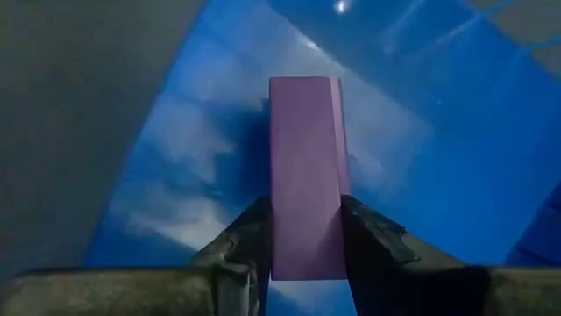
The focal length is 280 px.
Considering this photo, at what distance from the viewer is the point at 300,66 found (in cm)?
15.2

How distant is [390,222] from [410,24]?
0.415ft

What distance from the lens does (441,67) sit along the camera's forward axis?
16.1cm

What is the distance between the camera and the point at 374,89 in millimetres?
157

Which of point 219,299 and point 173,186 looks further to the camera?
point 173,186

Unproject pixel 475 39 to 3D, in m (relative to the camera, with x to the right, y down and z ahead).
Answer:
(0.111, -0.069, 0.161)

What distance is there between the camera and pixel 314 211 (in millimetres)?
94

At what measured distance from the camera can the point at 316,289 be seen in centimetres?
15.6

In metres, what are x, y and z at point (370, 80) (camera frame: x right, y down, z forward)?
(0.048, -0.044, 0.157)

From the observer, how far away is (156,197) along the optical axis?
0.15m

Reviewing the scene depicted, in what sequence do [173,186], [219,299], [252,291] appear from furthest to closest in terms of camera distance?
1. [173,186]
2. [252,291]
3. [219,299]

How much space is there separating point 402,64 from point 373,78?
0.73 inches

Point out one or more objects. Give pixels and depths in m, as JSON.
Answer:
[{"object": "purple block", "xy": [305, 158], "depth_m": 0.099}]

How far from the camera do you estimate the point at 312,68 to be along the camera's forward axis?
0.15 meters

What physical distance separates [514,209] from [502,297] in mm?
170

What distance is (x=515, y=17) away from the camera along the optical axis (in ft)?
0.52

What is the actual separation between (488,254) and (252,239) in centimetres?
16.7

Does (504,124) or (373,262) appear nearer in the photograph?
(373,262)
